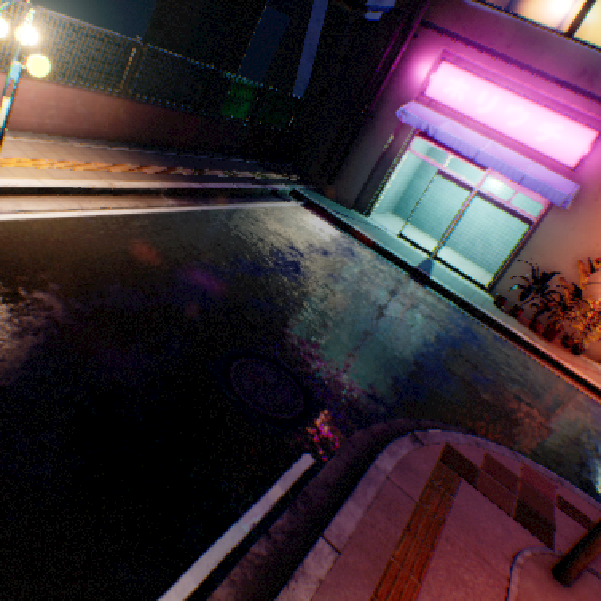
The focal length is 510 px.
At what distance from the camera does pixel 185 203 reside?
1048cm

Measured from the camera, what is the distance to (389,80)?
1488 cm

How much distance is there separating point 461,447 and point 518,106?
10.3 metres

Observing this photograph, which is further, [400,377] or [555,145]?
[555,145]

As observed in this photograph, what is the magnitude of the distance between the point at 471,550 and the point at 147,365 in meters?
3.90

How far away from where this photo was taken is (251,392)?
6.34 meters

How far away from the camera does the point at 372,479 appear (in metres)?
5.80

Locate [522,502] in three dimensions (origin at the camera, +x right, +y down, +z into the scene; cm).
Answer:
(273, 246, 686)

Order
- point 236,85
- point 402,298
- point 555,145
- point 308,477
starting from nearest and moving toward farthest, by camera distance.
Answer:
point 308,477 < point 402,298 < point 555,145 < point 236,85

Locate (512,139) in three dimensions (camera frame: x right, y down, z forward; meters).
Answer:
(5.74, -4.46, 13.87)

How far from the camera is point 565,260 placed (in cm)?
1414

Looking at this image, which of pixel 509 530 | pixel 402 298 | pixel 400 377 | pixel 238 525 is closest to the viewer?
pixel 238 525

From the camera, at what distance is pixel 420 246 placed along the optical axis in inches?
628

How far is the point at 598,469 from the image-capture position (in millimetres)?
9344

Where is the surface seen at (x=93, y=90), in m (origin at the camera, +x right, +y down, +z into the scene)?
(-4.11, -4.17, 9.44)

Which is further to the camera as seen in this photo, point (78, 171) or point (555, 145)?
point (555, 145)

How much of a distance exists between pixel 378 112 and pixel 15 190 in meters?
11.2

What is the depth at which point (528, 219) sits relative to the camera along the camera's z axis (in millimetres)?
14470

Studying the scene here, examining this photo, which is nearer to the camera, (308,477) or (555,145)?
(308,477)

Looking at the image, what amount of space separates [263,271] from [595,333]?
9783 millimetres

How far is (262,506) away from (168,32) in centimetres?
1245

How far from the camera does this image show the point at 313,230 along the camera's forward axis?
13.2m

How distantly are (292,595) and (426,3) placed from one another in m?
14.7
